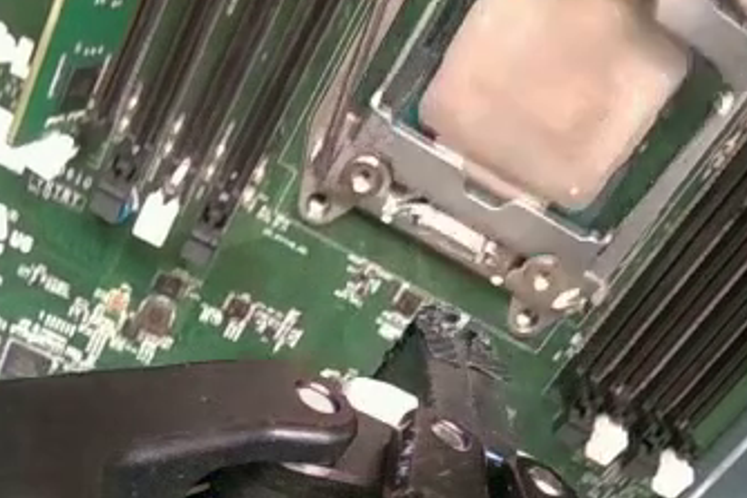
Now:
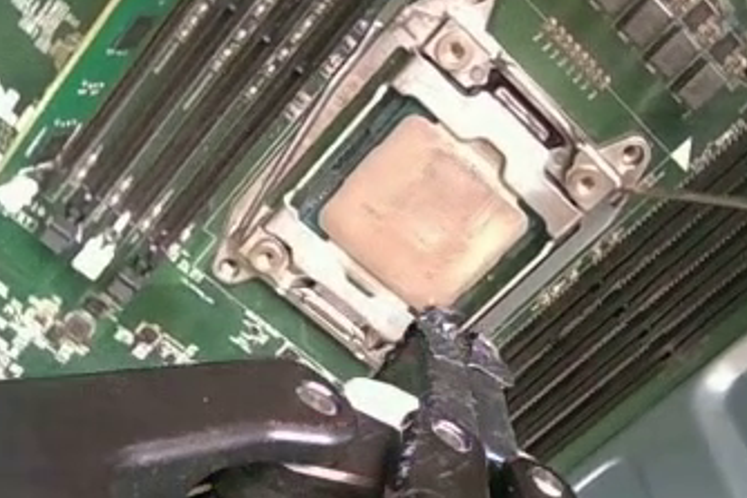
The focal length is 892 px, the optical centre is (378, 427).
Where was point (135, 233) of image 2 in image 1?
[199, 184]
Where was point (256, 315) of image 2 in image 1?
[361, 258]
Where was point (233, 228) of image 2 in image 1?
[315, 152]
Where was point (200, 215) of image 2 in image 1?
[272, 145]
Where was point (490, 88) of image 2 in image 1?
out of view
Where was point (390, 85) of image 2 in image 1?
out of view
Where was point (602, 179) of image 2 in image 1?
out of view
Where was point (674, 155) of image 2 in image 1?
out of view
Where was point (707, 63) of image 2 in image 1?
out of view
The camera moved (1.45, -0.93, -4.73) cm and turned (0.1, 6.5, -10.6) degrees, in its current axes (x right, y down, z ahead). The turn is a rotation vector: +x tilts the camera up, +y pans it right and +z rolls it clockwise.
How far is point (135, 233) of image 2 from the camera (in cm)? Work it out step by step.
In image 1: (199, 184)
Lens distortion: small
Without the rotation = (199, 184) rotated by (-0.1, -6.5, 10.6) degrees = (141, 140)
Parallax in y = 140 - 233 = -93 px
Pixels from centre = 140 - 427 = -287 px
Depth = (focal length · move down - pixels from centre · move ahead) / parallax = (892 · (-0.93) - (-287) · (-4.73)) / (-93) = (-829.56 - 1357.51) / (-93) = -2187.07 / (-93) = 23.5 cm
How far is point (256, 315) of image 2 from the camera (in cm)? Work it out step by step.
In image 1: (361, 258)
Lens distortion: small
Without the rotation = (361, 258) rotated by (-0.1, -6.5, 10.6) degrees = (291, 249)
Parallax in y = 249 - 315 = -66 px
Pixels from centre = 249 - 427 = -178 px
Depth = (focal length · move down - pixels from centre · move ahead) / parallax = (892 · (-0.93) - (-178) · (-4.73)) / (-66) = (-829.56 - 841.94) / (-66) = -1671.5 / (-66) = 25.3 cm
